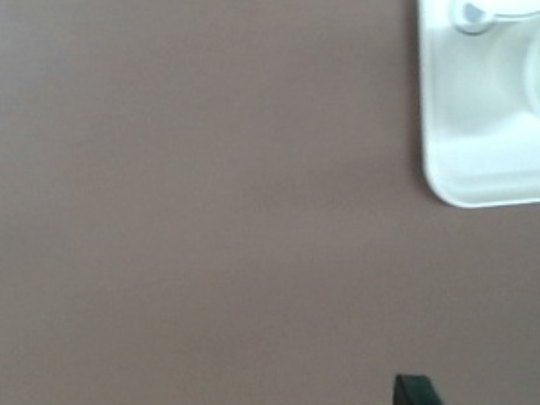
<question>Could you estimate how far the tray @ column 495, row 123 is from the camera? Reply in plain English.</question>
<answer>Along the camera's viewing axis, the tray @ column 495, row 123 is 18.9 in out.</answer>
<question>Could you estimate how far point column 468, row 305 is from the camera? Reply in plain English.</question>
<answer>Along the camera's viewing axis, point column 468, row 305 is 20.2 in out.</answer>
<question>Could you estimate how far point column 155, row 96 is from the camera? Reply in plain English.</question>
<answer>Along the camera's viewing axis, point column 155, row 96 is 18.2 in out.</answer>
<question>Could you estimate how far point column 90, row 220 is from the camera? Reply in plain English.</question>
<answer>Along the camera's viewing axis, point column 90, row 220 is 18.9 in out.</answer>
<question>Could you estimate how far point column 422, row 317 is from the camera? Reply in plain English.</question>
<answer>Along the camera's viewing axis, point column 422, row 317 is 20.2 in out.</answer>
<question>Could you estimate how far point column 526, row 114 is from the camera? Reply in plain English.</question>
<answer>Along the camera's viewing axis, point column 526, row 114 is 18.9 in out.</answer>
